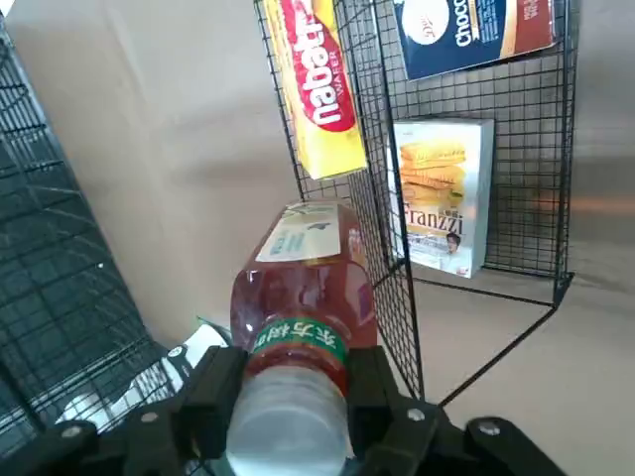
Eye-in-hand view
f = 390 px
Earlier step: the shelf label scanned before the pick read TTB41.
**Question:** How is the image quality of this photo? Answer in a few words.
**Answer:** Well lit, slightly soft

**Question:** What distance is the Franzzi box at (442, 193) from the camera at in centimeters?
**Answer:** 38.3 cm

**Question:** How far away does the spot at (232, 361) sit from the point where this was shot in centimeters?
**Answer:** 12.9 cm

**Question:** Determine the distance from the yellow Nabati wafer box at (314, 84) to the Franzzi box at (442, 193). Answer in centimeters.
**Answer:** 20.8 cm

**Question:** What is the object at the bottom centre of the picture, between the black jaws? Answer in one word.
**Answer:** Bottle

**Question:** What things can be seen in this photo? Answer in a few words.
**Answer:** Bottle, snack boxes, wire baskets, black gripper

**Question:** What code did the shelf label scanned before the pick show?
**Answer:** The scanned shelf label showed the code TTB41.

